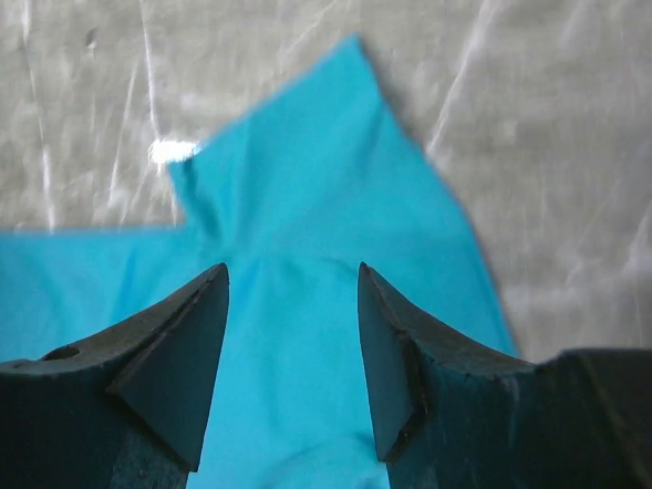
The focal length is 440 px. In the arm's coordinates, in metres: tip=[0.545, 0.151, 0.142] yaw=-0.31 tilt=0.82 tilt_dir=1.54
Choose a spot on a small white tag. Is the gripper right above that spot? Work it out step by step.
Small white tag: at (163, 152)
Spot straight below the gripper: (355, 234)
Gap right in the picture ≈ -0.132 m
Gap up in the picture ≈ 0.051 m
Picture right, in the arm's axes = (cos(yaw), sin(yaw)) = (cos(-0.31), sin(-0.31)) = (0.952, -0.305)
Picture up, in the arm's axes = (-sin(yaw), cos(yaw)) = (0.305, 0.952)
Move = gap right × picture right + gap up × picture up = -0.132 × (0.952, -0.305) + 0.051 × (0.305, 0.952) = (-0.110, 0.089) m
Target = tip + move = (0.545, 0.151) + (-0.110, 0.089) = (0.435, 0.240) m
Distance to move = √((-0.110)² + 0.089²) = 0.141 m
Lined up (within 0.02 m)? 0.141 ≥ 0.02, so no
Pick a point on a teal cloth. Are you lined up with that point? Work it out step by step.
Teal cloth: at (313, 187)
Spot straight below the gripper: (355, 234)
Gap right in the picture ≈ -0.025 m
Gap up in the picture ≈ 0.029 m
Picture right, in the arm's axes = (cos(yaw), sin(yaw)) = (cos(-0.31), sin(-0.31)) = (0.952, -0.305)
Picture up, in the arm's axes = (-sin(yaw), cos(yaw)) = (0.305, 0.952)
Move = gap right × picture right + gap up × picture up = -0.025 × (0.952, -0.305) + 0.029 × (0.305, 0.952) = (-0.015, 0.035) m
Target = tip + move = (0.545, 0.151) + (-0.015, 0.035) = (0.530, 0.186) m
Distance to move = √((-0.015)² + 0.035²) = 0.038 m
Lined up (within 0.02 m)? 0.038 ≥ 0.02, so no
